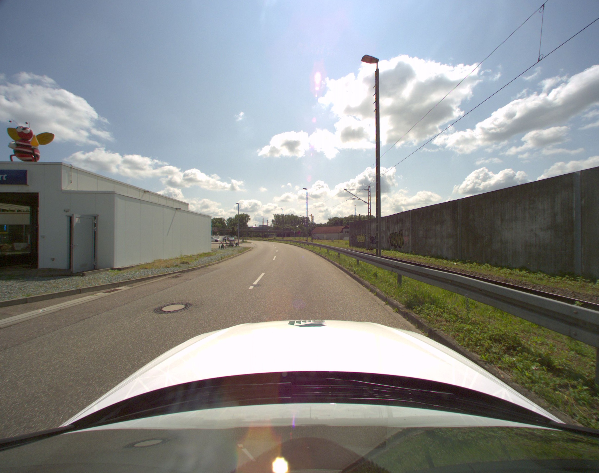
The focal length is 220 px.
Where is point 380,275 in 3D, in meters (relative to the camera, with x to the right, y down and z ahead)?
(2.39, 1.23, 6.98)

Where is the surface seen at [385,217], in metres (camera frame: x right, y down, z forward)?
(9.80, -2.07, 27.00)

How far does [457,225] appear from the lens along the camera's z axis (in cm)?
1486

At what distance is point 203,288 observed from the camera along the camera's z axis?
6871mm

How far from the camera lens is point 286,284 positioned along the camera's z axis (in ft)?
23.8

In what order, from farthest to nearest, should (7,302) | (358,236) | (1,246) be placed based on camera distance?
(358,236)
(1,246)
(7,302)

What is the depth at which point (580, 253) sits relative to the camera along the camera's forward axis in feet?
27.6

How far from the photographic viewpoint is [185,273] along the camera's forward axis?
10159 mm

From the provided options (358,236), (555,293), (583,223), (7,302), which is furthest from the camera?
(358,236)

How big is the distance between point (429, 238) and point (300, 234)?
23960 mm

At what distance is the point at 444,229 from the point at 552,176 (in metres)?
7.17

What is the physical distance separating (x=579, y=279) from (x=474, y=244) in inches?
209

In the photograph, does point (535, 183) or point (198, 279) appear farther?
point (535, 183)

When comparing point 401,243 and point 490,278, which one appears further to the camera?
point 401,243

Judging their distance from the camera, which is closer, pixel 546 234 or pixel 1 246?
pixel 546 234

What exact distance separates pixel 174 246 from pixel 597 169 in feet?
65.5

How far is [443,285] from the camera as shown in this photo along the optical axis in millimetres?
4039

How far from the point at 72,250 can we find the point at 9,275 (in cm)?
201

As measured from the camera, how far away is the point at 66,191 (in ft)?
30.7

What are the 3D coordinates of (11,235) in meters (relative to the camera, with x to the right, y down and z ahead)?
(-19.15, 0.05, 14.71)

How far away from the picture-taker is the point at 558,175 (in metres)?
9.12

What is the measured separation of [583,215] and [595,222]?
406 millimetres

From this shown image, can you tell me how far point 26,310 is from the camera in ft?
16.5
